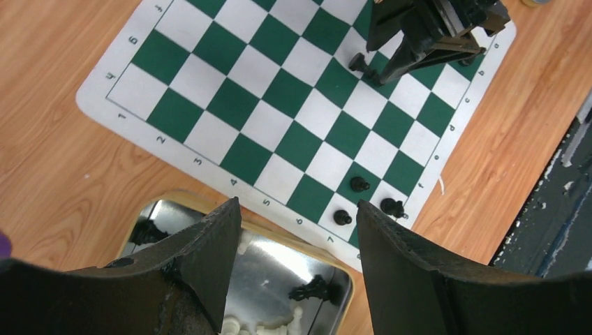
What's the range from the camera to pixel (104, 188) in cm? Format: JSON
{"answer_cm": 26.0}
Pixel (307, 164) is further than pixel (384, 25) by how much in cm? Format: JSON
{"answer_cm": 5.9}
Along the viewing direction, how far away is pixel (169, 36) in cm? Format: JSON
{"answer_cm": 26.8}
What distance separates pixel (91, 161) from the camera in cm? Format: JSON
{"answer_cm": 25.7}
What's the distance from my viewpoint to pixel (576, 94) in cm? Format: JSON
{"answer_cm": 36.9}
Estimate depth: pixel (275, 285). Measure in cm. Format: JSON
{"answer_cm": 28.9}
